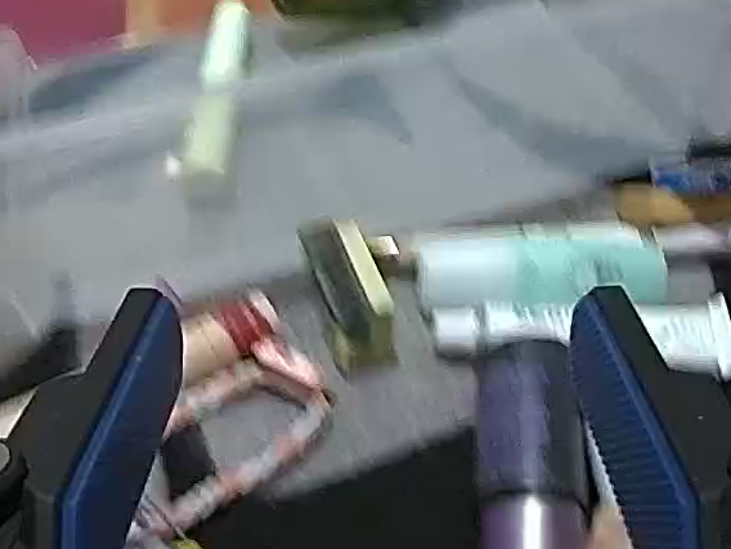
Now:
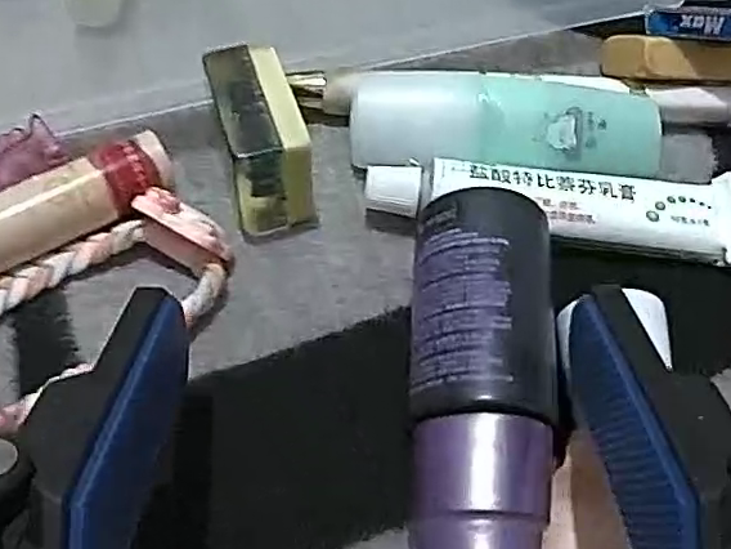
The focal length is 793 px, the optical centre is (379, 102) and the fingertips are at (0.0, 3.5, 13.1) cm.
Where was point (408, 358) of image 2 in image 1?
[474, 461]
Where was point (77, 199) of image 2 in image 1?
[205, 347]
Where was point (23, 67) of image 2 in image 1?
[141, 235]
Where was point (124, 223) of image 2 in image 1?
[243, 366]
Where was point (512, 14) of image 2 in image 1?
[545, 172]
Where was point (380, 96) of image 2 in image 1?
[440, 254]
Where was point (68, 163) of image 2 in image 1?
[194, 317]
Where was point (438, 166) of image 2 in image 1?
[488, 309]
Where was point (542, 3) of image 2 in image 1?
[569, 159]
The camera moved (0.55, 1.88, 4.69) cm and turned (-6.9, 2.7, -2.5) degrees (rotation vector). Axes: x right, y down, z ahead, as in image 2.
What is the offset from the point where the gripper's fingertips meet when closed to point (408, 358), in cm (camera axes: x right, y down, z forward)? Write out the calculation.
In image 1: (474, 461)
Lens distortion: too large to triangulate
Estimated depth ≈ 14.6 cm
Right of the camera ≈ 0.5 cm
Down from the camera ≈ 4.9 cm
From the fingertips = (right, down, depth) − fingertips = (0.5, 4.9, 14.6) − (0.0, 3.5, 13.1) = (0.5, 1.4, 1.5) cm
Between the fingers? maybe
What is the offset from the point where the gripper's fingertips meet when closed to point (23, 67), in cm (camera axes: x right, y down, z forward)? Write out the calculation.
In image 1: (141, 235)
Lens distortion: too large to triangulate
Estimated depth ≈ 16.2 cm
Right of the camera ≈ -7.8 cm
Down from the camera ≈ -0.8 cm
From the fingertips = (right, down, depth) − fingertips = (-7.8, -0.8, 16.2) − (0.0, 3.5, 13.1) = (-7.8, -4.3, 3.1) cm
Between the fingers? no
